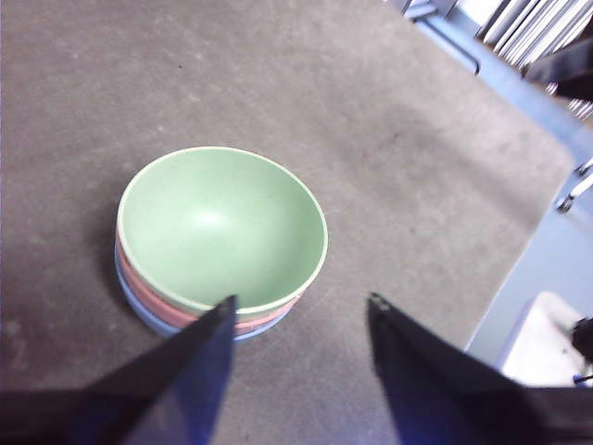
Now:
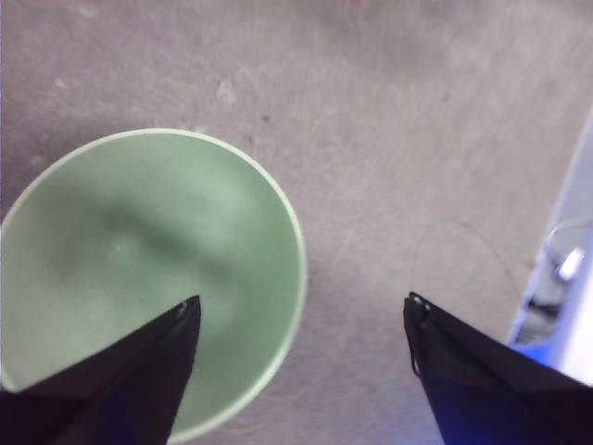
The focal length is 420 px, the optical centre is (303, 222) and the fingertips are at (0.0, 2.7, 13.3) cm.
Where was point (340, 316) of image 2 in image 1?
[310, 343]
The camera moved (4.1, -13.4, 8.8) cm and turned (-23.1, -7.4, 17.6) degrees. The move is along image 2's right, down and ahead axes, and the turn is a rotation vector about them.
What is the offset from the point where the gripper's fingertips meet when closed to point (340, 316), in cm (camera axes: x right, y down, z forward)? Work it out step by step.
Match in image 1: (310, 343)
Lens distortion: small
With the camera's turn undone = (310, 343) rotated by (23.1, 7.4, -17.6) degrees = (374, 157)
Shift in y = 157 - 316 = -159 px
Pixels from centre = 157 - 222 = -65 px
Depth = (focal length * move down - pixels from centre * move ahead) / shift = (420 * (-13.4) - (-65) * 8.8) / (-159) = (-5628 - (-572)) / (-159) = -5056 / (-159) = 31.8 cm
Right of the camera = (x - centre x) * depth / focal length = (340 - 303) * 31.8 / 420 = 2.8 cm
Down from the camera = (y - centre y) * depth / focal length = (316 - 222) * 31.8 / 420 = 7.1 cm
From the fingertips = (right, down, depth) - fingertips = (2.8, 7.1, 31.8) - (0.0, 2.7, 13.3) = (2.8, 4.4, 18.5) cm
Between the fingers? no
